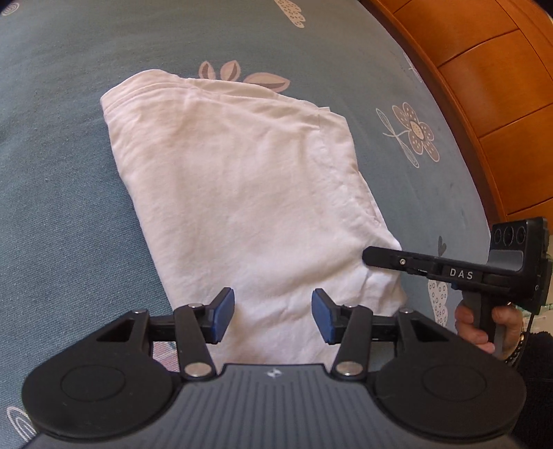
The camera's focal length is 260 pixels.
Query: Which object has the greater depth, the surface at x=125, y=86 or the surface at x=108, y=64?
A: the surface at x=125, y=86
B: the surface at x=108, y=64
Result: B
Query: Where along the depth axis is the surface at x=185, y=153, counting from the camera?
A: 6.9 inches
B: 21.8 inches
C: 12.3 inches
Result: A
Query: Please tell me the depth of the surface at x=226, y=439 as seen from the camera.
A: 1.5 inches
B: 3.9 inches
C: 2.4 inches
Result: A
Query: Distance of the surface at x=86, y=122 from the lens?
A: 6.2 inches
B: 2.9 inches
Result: A
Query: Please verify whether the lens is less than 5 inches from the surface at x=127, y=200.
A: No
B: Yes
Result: A
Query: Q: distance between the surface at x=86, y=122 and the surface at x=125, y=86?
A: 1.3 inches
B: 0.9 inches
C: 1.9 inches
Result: C
